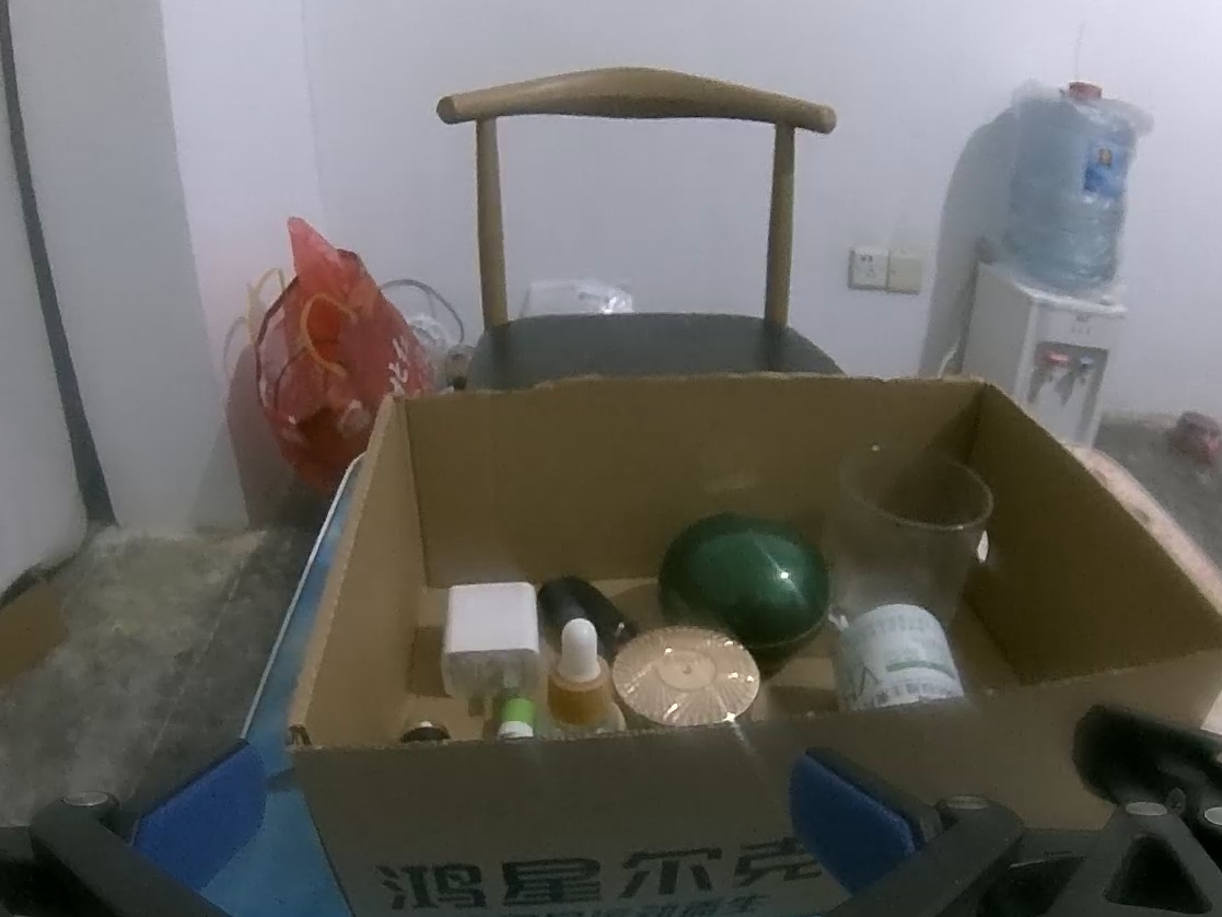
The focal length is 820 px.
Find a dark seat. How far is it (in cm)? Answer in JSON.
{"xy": [635, 350], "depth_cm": 86.0}
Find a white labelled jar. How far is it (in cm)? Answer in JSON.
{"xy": [898, 659], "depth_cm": 29.4}
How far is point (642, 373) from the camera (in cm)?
80.3
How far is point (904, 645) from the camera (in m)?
0.299
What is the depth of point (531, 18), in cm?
133.5
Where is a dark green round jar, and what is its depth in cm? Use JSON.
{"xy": [744, 582], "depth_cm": 34.5}
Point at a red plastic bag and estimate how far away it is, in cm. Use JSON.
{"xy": [335, 362], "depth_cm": 116.2}
